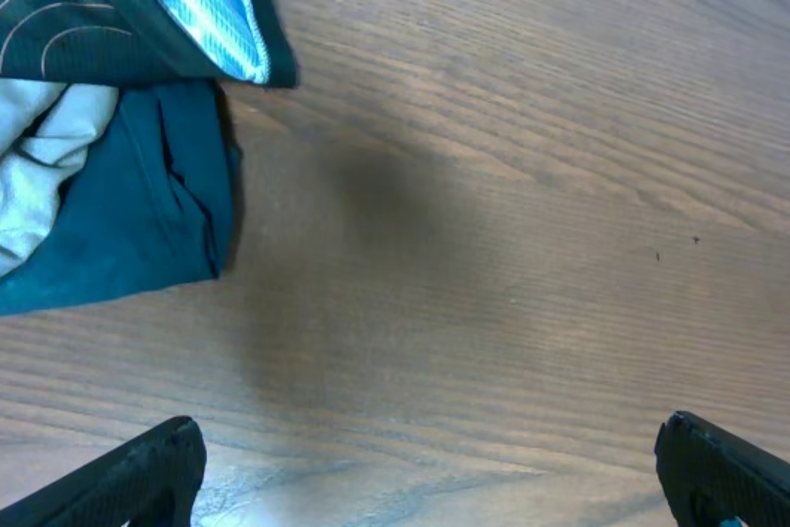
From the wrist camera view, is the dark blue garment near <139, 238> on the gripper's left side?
yep
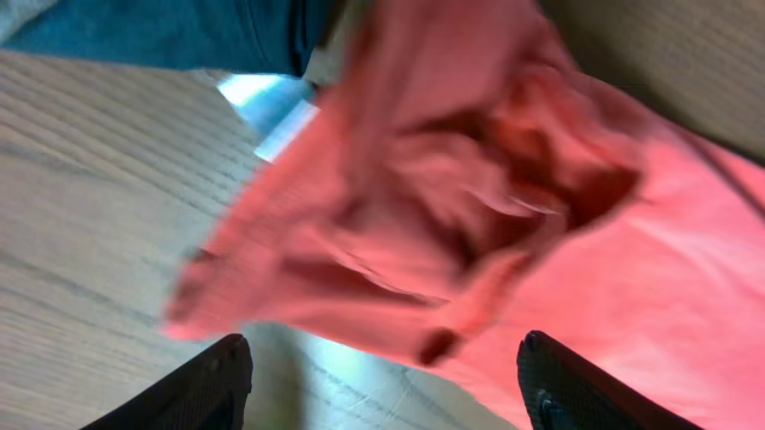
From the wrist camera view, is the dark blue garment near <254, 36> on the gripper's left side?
yep
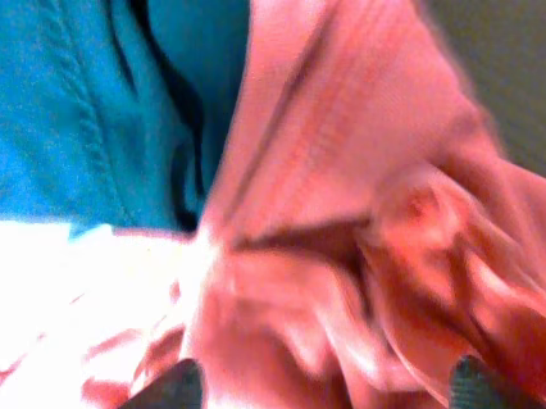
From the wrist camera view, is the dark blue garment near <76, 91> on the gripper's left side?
yep
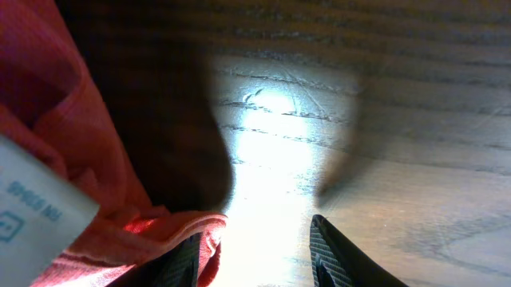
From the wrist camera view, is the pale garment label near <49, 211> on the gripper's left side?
yep
